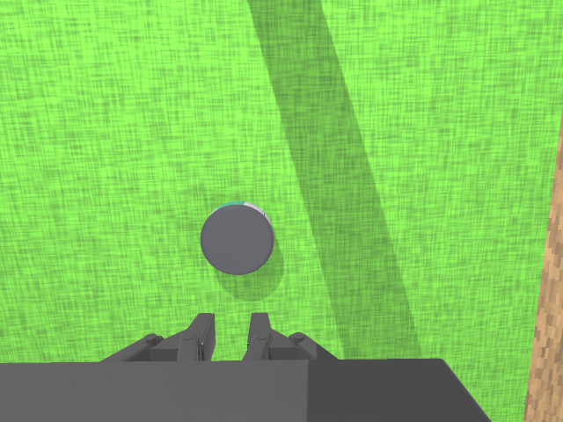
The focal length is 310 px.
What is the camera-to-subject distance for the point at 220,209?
1.158ft

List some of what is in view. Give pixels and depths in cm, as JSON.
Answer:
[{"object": "can", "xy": [237, 238], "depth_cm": 35.8}]

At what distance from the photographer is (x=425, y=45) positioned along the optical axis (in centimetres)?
36.2

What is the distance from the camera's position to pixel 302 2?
1.136 ft

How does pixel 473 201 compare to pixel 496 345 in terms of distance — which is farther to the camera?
pixel 496 345

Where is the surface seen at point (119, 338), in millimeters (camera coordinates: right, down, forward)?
(-212, 166, 411)

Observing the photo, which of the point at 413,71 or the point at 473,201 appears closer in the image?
the point at 413,71

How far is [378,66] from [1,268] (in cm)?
51.5

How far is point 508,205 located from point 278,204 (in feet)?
0.975

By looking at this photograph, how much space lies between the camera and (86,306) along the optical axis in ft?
1.314

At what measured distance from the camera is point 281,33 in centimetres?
35.1

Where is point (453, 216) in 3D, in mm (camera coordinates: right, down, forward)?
(221, 7, 403)

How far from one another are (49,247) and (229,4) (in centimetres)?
35.4

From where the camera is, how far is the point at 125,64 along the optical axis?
1.145 ft

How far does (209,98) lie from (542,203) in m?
0.439

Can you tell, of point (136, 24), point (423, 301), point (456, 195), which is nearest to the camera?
point (136, 24)

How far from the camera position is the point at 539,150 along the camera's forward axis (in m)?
0.393

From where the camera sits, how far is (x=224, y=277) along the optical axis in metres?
0.403
